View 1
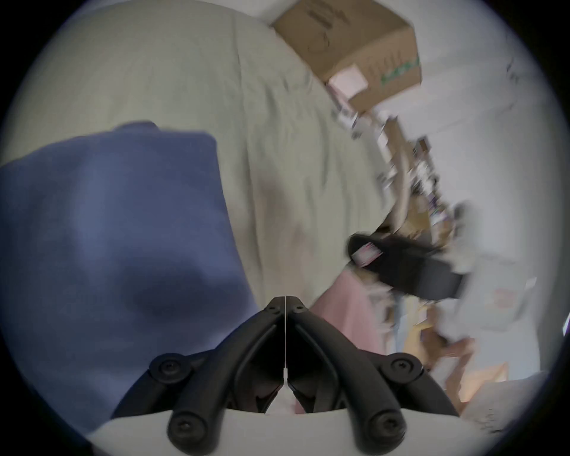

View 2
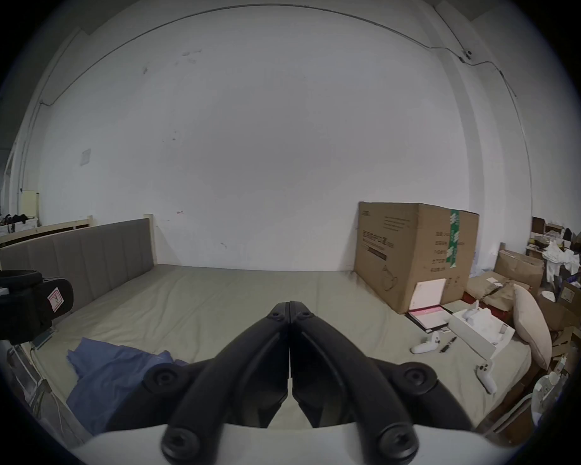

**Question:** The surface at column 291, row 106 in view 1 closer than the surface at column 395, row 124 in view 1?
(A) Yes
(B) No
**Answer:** A

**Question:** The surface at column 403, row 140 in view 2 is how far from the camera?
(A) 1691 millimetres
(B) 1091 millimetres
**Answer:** B

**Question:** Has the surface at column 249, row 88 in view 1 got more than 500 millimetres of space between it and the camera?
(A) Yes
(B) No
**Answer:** B

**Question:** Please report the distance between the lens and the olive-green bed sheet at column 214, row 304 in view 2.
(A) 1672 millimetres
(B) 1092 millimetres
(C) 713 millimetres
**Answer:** C

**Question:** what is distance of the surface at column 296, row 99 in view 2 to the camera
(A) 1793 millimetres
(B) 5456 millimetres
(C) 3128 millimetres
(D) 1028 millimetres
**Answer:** D

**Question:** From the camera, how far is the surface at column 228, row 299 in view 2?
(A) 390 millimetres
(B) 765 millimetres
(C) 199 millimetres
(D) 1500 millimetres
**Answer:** B

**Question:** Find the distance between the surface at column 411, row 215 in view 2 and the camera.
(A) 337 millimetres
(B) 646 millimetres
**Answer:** B

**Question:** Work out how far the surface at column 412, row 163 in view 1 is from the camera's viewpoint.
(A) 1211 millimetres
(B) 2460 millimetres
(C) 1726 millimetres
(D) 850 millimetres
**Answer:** A

